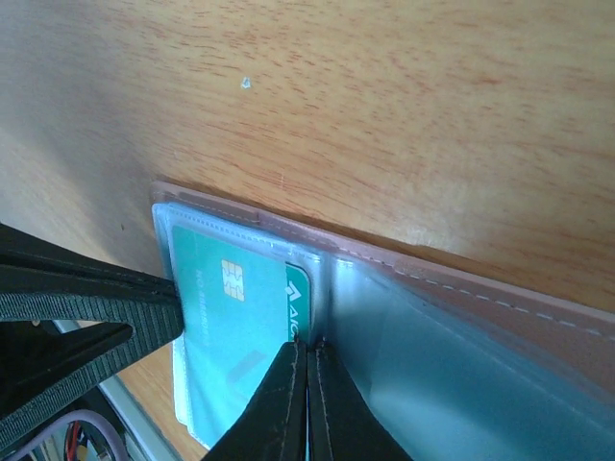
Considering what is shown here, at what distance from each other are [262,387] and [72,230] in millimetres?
216

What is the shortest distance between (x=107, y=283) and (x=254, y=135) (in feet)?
0.225

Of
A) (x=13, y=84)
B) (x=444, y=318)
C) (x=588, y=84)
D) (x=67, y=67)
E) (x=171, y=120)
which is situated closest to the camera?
(x=588, y=84)

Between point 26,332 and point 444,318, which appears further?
point 26,332

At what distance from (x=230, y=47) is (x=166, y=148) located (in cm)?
4.8

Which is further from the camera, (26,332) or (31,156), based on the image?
(31,156)

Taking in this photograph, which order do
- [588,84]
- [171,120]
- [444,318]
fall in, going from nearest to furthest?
[588,84], [444,318], [171,120]

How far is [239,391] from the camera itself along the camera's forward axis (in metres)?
0.116

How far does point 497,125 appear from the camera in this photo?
58 millimetres

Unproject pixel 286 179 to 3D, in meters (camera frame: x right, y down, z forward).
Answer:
(-0.004, -0.012, 0.092)

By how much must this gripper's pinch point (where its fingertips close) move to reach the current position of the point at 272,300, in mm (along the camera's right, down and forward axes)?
(-9, -15, 1)

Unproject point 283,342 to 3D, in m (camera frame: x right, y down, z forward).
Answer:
(-0.005, 0.030, 0.097)

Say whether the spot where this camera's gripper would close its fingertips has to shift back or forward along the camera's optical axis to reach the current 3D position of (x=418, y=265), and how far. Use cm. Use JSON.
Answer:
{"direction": "back", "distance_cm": 2.2}

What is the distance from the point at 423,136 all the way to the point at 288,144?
3.4cm

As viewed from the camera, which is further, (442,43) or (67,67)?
(67,67)

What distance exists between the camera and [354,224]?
0.082 metres

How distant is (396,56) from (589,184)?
0.036m

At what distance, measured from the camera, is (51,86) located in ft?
0.624

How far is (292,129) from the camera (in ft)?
0.284

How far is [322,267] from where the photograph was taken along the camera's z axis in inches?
3.38

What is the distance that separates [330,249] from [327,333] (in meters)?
0.022

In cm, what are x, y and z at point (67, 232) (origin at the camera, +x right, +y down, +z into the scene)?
(-15.3, 0.3, 24.2)

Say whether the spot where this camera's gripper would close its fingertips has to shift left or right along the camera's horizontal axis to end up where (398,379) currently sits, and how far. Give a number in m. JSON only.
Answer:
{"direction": "right", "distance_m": 0.020}

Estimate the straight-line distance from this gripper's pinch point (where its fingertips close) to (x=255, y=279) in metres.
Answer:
0.025

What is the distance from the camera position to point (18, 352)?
13.0 cm

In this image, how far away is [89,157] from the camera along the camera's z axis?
180mm

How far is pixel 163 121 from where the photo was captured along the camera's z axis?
0.125 m
